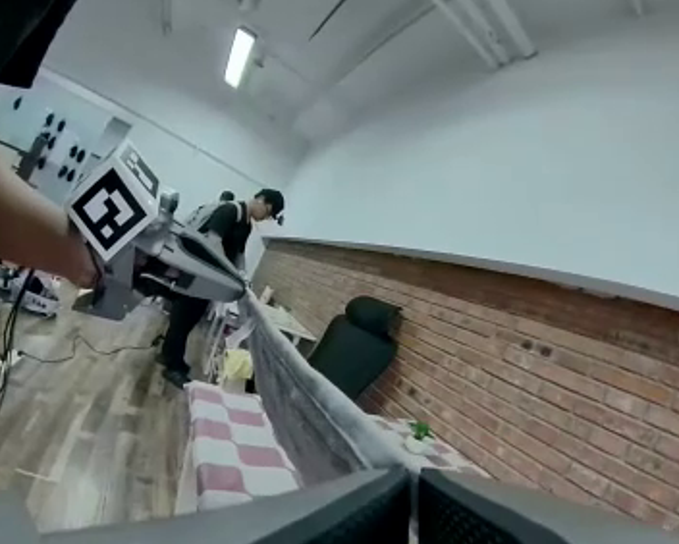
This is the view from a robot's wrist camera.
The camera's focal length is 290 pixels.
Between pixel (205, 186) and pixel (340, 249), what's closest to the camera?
Pixel (340, 249)
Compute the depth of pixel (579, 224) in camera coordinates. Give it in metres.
0.696 meters
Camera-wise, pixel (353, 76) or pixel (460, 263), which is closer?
Pixel (460, 263)
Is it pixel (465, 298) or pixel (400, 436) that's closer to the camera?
Pixel (400, 436)
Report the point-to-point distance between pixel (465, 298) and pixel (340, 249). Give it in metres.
1.372 meters
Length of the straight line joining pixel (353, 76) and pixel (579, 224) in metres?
2.802 meters
